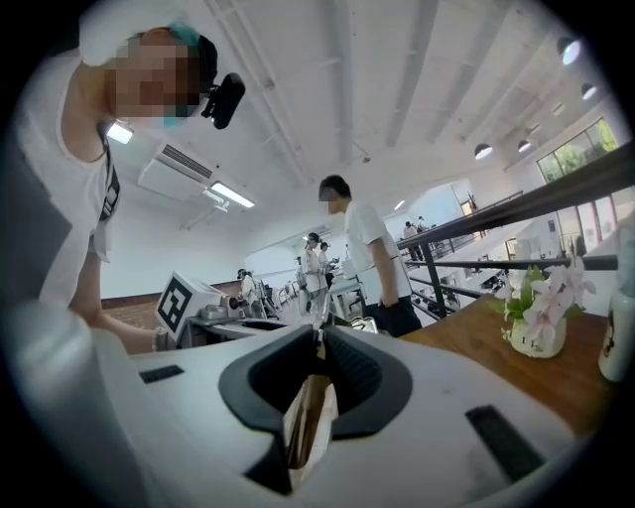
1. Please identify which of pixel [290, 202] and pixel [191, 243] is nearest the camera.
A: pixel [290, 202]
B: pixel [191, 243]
B: pixel [191, 243]
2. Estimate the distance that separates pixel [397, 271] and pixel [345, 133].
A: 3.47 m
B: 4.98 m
A: 3.47 m
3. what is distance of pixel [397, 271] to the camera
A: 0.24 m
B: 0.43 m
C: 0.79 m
C: 0.79 m
